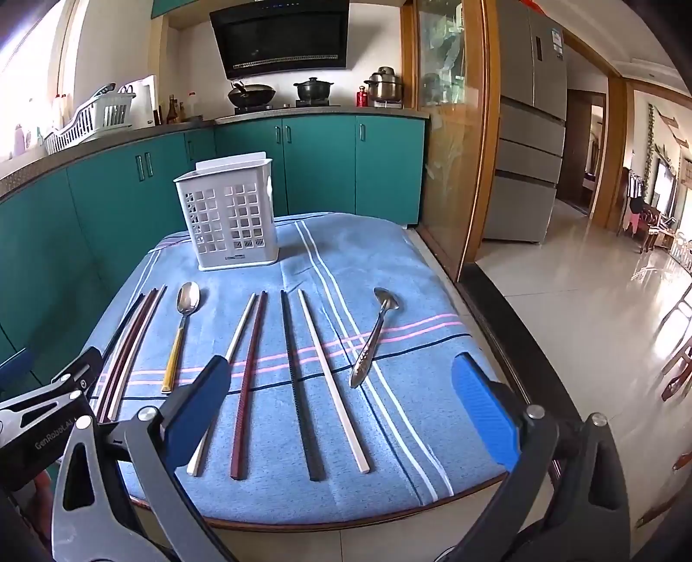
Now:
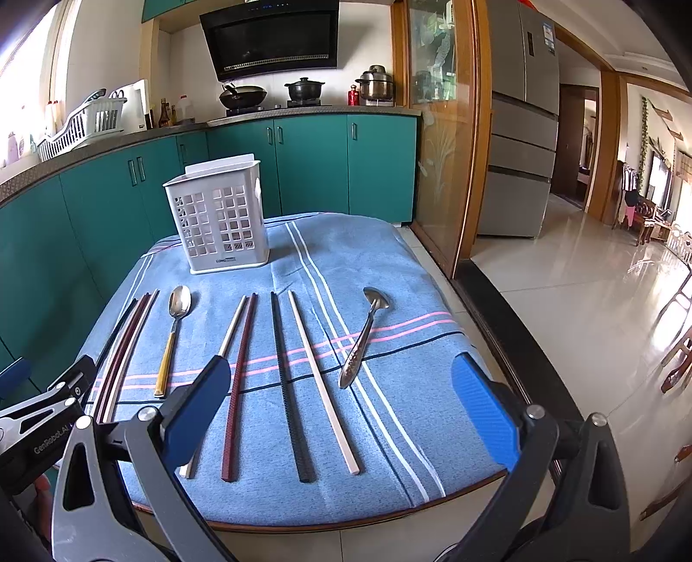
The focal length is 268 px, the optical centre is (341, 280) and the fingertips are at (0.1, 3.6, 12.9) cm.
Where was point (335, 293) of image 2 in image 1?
[345, 293]
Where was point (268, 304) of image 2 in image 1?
[278, 302]
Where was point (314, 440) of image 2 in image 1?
[324, 439]
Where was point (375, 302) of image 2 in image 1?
[385, 302]
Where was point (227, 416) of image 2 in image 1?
[236, 414]
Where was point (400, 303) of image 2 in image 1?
[410, 304]
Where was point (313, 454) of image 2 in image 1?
[323, 453]
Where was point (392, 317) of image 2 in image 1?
[402, 318]
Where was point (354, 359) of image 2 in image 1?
[365, 359]
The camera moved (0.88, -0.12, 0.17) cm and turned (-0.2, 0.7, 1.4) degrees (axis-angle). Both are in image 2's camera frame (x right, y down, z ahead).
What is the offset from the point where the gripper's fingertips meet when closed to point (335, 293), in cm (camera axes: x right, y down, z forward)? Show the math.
Same point in image 1: (345, 293)
Lens distortion: small
Corrected for the turn = (345, 293) rotated by (0.2, -0.7, -1.4) degrees = (342, 292)
Shift in x = 342 − 335 = 7 px, too small to triangulate
Estimated depth ≈ 34.2 cm
Right of the camera = (x − centre x) × depth / focal length = (335 − 341) × 34.2 / 268 = -0.8 cm
Down from the camera = (y − centre y) × depth / focal length = (293 − 280) × 34.2 / 268 = 1.7 cm
Offset = (right, down, depth) − fingertips = (-0.8, 1.7, 34.2) − (0.1, 3.6, 12.9) = (-0.9, -1.9, 21.3) cm
Would closing now pinch that exact spot? no
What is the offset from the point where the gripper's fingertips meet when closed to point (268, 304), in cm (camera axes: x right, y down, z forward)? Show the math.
Same point in image 1: (278, 302)
Lens distortion: small
Corrected for the turn = (278, 302) rotated by (0.2, -0.7, -1.4) degrees = (275, 303)
Shift in x = 275 − 268 = 7 px, too small to triangulate
Estimated depth ≈ 32.9 cm
Right of the camera ≈ -9.2 cm
Down from the camera ≈ 2.9 cm
Offset = (right, down, depth) − fingertips = (-9.2, 2.9, 32.9) − (0.1, 3.6, 12.9) = (-9.3, -0.7, 20.0) cm
Would closing now pinch that exact spot? no
